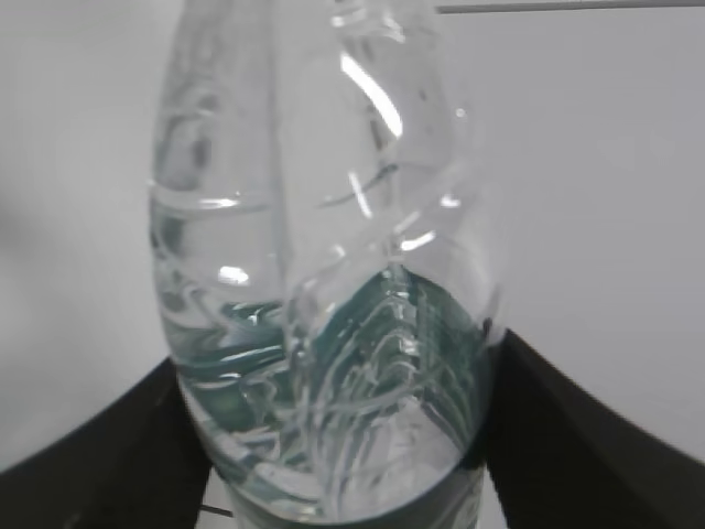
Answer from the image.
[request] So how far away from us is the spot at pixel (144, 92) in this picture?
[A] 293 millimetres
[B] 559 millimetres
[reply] [A]
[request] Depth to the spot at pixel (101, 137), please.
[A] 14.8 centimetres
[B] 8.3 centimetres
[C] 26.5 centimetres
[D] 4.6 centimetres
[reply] [C]
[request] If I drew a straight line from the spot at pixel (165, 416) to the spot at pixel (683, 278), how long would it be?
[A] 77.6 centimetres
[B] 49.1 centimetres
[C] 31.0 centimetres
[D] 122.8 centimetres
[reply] [C]
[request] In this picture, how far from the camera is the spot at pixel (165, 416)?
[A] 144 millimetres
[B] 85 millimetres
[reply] [B]
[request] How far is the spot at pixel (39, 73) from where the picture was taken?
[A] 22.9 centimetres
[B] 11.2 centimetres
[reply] [A]
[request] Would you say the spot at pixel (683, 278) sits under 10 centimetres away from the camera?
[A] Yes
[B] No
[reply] [B]
